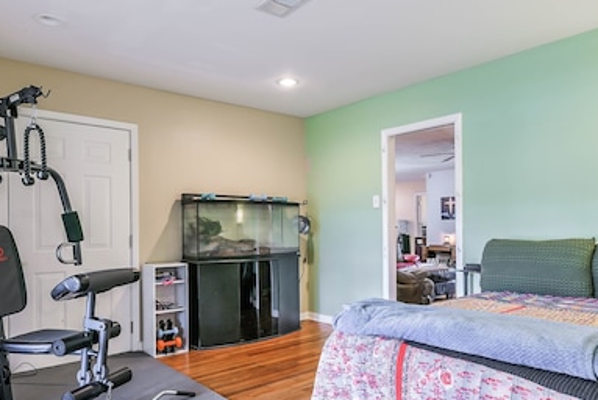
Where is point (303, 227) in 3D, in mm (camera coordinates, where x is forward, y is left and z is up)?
(5332, -70, -355)

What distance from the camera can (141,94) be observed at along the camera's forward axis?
176 inches

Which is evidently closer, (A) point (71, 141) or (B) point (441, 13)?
(B) point (441, 13)

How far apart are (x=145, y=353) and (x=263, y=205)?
1.92 meters

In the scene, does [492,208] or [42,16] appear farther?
[492,208]

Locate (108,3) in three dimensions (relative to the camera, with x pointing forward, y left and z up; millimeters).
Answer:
(2839, 1175, 1206)

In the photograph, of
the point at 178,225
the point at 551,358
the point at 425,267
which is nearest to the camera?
the point at 551,358

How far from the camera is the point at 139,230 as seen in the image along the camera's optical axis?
4.35 meters

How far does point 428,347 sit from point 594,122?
7.89 ft

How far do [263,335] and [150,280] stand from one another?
1.29 meters

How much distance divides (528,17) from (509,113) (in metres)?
0.85

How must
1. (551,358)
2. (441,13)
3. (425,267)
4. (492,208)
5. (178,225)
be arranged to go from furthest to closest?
1. (425,267)
2. (178,225)
3. (492,208)
4. (441,13)
5. (551,358)

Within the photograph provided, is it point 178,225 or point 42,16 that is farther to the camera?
point 178,225

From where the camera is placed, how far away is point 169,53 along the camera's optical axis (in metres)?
3.61

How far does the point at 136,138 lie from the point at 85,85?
2.04ft

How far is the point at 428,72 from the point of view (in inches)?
158

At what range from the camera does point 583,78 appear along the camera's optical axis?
314 centimetres

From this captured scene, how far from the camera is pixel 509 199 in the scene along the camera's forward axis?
353cm

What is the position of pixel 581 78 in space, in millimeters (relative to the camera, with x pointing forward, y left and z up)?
(3153, -2105, 890)

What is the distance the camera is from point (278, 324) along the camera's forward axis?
15.4 ft

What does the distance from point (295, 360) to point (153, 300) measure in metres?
1.50

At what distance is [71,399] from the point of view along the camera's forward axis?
244 centimetres

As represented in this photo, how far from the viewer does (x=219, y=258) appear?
174 inches
